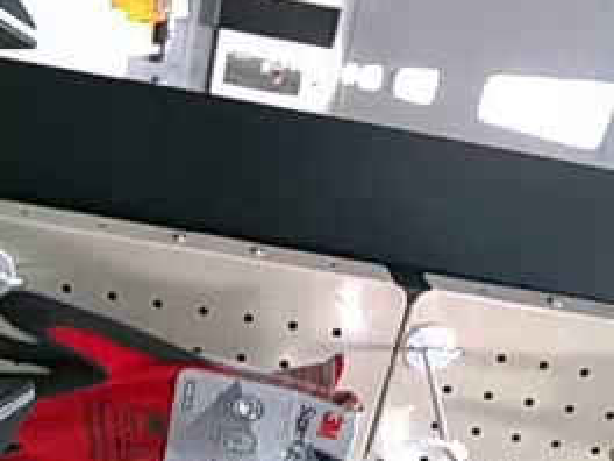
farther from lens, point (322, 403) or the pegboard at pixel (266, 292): pegboard at pixel (266, 292)
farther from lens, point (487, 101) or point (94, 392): point (487, 101)
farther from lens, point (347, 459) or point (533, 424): point (533, 424)
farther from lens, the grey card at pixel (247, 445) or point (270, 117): point (270, 117)
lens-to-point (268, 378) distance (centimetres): 22.8
